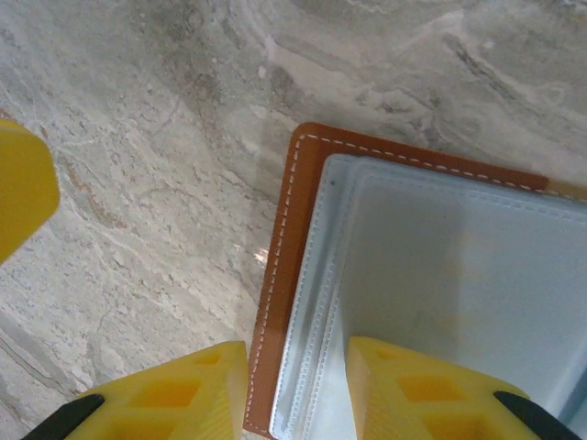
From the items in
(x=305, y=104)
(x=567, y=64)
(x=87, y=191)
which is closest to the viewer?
(x=567, y=64)

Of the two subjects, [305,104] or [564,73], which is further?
[305,104]

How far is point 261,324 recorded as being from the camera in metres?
0.110

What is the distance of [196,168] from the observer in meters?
0.110

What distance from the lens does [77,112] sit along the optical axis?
120 millimetres

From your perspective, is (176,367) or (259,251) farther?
(259,251)

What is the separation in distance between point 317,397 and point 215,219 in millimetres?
61

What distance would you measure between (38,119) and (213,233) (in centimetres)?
7.9

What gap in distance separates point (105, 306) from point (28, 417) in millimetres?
103

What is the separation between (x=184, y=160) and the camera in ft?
0.362

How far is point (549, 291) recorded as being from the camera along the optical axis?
0.252 feet

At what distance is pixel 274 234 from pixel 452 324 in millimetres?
51

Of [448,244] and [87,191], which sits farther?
[87,191]

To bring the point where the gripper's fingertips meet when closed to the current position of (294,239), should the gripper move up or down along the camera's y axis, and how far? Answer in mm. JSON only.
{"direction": "up", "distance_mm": 30}

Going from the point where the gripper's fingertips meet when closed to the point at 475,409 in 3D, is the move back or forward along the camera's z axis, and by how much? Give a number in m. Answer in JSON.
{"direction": "back", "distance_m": 0.035}

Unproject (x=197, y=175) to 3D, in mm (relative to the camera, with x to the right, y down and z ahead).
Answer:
(-30, -14, 110)

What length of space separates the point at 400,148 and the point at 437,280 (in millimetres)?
32

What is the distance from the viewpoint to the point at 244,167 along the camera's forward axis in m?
0.104

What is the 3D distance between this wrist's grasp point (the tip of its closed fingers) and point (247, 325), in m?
0.030

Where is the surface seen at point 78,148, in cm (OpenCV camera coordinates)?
(-7.6, -2.5, 12.5)

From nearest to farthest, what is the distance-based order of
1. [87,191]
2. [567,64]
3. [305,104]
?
1. [567,64]
2. [305,104]
3. [87,191]

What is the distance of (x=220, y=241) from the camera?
0.372 feet

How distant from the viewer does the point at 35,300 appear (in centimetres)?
15.7

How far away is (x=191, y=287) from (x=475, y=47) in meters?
0.107

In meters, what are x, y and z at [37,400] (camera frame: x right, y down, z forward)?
(-0.129, 0.090, 0.178)

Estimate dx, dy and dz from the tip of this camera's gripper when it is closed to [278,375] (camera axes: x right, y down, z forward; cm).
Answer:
(-0.6, 1.3, 1.7)

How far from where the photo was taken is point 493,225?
78 mm
